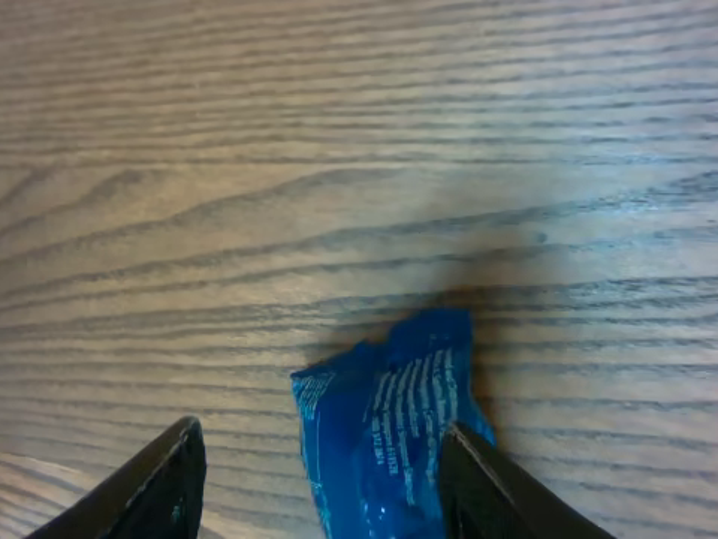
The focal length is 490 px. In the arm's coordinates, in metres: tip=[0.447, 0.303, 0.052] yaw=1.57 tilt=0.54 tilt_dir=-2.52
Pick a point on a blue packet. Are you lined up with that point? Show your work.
Blue packet: at (385, 396)
Spot straight below the gripper: (355, 407)
Gap right in the image ~ 0.007 m
Gap up in the image ~ 0.002 m
Image right, in the arm's axes = (cos(yaw), sin(yaw)) = (cos(1.57), sin(1.57)) = (0.001, 1.000)
Image up, in the arm's axes = (-sin(yaw), cos(yaw)) = (-1.000, 0.001)
Move = gap right * image right + gap up * image up = 0.007 * (0.001, 1.000) + 0.002 * (-1.000, 0.001) = (-0.002, 0.007) m
Target = tip + move = (0.447, 0.303) + (-0.002, 0.007) = (0.445, 0.310) m
Length of the move = sqrt((-0.002)**2 + 0.007**2) = 0.007 m
Lined up (within 0.02 m)? 0.007 < 0.02, so yes
